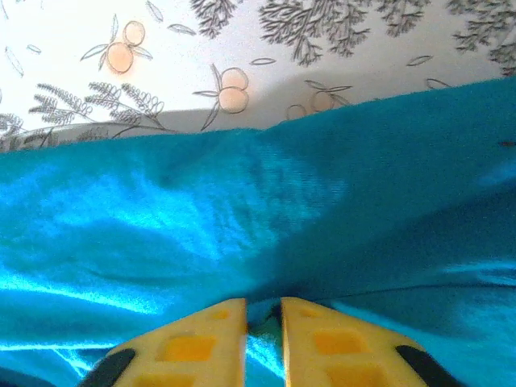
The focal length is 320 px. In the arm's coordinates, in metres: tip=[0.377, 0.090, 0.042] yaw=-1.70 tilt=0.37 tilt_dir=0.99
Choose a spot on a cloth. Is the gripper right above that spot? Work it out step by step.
Cloth: at (372, 210)
Going straight down, the gripper lands at: (269, 303)
Gap right in the image ~ 0.028 m
Gap up in the image ~ 0.031 m
Image right, in the arm's axes = (cos(yaw), sin(yaw)) = (cos(-1.70), sin(-1.70)) = (-0.129, -0.992)
Image up, in the arm's axes = (-sin(yaw), cos(yaw)) = (0.992, -0.129)
Move = gap right * image right + gap up * image up = 0.028 * (-0.129, -0.992) + 0.031 * (0.992, -0.129) = (0.027, -0.032) m
New position = tip + move = (0.377, 0.090) + (0.027, -0.032) = (0.404, 0.058) m
Length of the move = sqrt(0.027**2 + (-0.032)**2) = 0.042 m
Lined up (within 0.02 m)? 0.042 >= 0.02, so no
